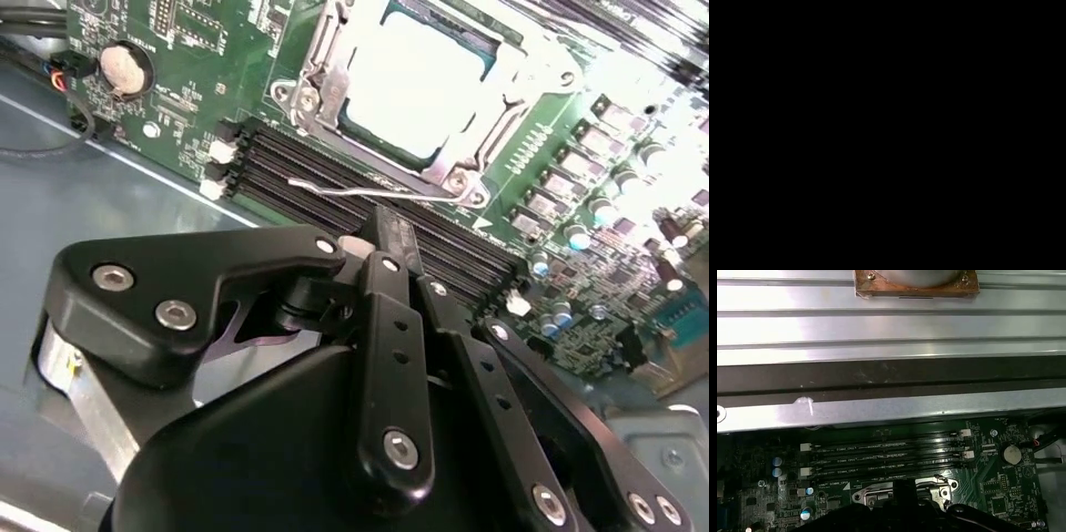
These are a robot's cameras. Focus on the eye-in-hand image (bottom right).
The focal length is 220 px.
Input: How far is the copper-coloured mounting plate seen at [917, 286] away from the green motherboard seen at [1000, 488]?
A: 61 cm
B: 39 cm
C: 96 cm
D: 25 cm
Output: D
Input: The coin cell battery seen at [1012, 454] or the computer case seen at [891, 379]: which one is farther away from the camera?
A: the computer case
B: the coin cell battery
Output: B
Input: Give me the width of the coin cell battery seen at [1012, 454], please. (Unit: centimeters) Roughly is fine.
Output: 2 cm
